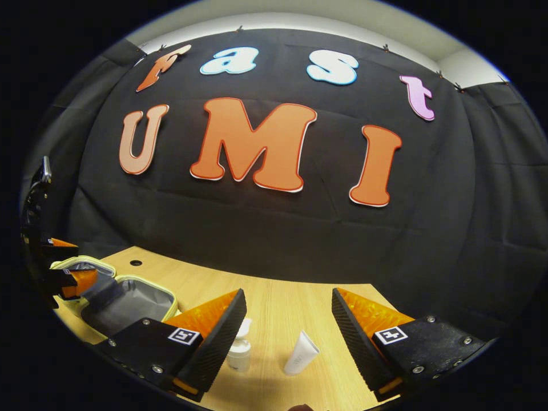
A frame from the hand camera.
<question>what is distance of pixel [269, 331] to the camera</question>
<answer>Approx. 34.5cm.</answer>
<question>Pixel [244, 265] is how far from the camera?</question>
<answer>Approx. 60.2cm.</answer>
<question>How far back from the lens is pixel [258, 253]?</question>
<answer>Approx. 58.3cm.</answer>
